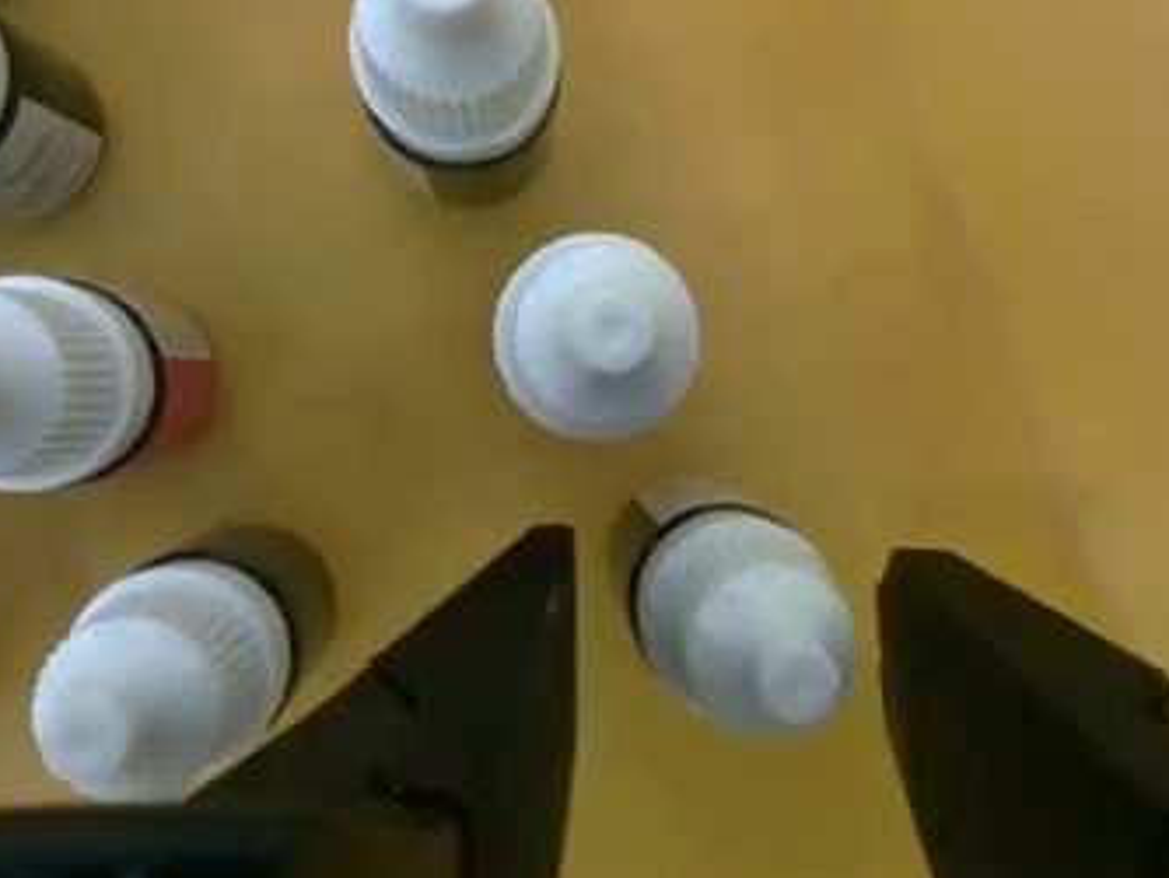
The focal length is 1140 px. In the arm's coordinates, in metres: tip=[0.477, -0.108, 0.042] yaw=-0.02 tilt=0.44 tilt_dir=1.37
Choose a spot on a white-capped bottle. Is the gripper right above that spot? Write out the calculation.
White-capped bottle: at (733, 613)
Where the gripper would land: (744, 583)
Gap right in the picture ≈ -0.004 m
Gap up in the picture ≈ -0.001 m
Picture right, in the arm's axes = (cos(yaw), sin(yaw)) = (cos(-0.02), sin(-0.02)) = (1.000, -0.020)
Picture up, in the arm's axes = (-sin(yaw), cos(yaw)) = (0.020, 1.000)
Move = gap right × picture right + gap up × picture up = -0.004 × (1.000, -0.020) + (-0.001) × (0.020, 1.000) = (-0.004, -0.001) m
New position = tip + move = (0.477, -0.108) + (-0.004, -0.001) = (0.473, -0.109) m
Distance to move = √((-0.004)² + (-0.001)²) = 0.004 m
Lined up (within 0.02 m)? 0.004 < 0.02, so yes
